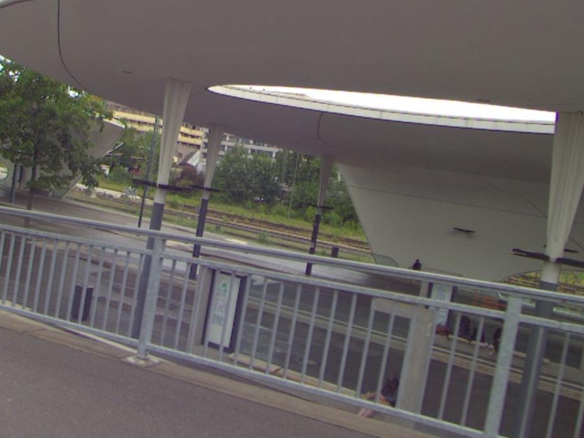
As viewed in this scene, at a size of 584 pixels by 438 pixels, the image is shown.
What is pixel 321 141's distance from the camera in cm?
2788

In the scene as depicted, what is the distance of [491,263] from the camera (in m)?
43.8

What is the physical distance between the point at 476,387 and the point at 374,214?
89.1 ft

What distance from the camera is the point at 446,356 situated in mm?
22289

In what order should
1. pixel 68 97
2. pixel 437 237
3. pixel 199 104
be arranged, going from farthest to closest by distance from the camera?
pixel 437 237
pixel 68 97
pixel 199 104

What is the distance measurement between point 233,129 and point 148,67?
13.4m

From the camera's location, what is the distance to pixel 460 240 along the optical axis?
4447 centimetres

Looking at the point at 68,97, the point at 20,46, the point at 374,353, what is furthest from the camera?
the point at 68,97

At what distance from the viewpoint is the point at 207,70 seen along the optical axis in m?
14.5

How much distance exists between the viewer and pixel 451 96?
13.4 metres

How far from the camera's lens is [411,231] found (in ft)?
150

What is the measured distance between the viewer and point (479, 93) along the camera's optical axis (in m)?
12.7

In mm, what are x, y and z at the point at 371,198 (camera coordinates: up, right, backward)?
(1381, 5350, -46605)

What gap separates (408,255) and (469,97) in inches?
1307

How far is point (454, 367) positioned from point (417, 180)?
78.2 feet

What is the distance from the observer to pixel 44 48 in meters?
16.2

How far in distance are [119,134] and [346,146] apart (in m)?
31.1

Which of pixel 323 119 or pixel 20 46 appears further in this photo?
pixel 323 119

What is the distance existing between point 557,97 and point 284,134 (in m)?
16.3

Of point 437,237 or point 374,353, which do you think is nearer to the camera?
point 374,353

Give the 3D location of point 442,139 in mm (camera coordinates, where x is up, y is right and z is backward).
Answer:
(2664, 5092, -23506)

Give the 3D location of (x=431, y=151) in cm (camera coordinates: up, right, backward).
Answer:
(242, 508, -2518)

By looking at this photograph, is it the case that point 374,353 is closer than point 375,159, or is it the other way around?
point 374,353
